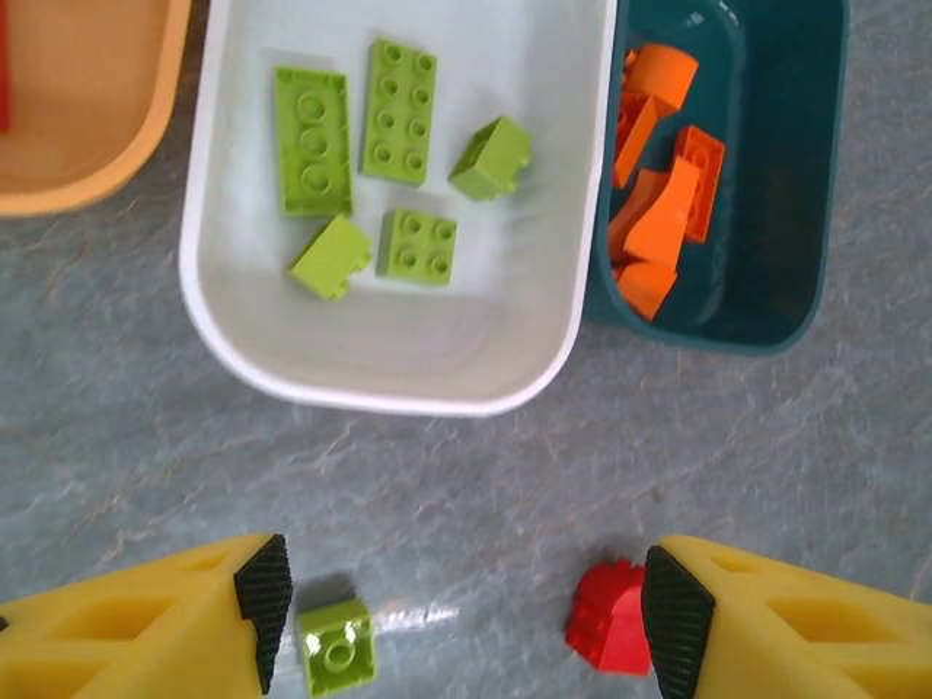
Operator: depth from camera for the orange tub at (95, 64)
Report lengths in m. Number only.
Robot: 0.227
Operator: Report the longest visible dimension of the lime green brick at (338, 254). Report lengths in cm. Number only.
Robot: 3.3
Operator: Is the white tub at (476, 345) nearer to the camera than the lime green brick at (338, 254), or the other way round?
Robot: lime green brick
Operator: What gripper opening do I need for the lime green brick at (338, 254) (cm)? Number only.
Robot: 2.1
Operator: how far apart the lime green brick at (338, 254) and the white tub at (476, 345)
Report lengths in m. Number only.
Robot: 0.088
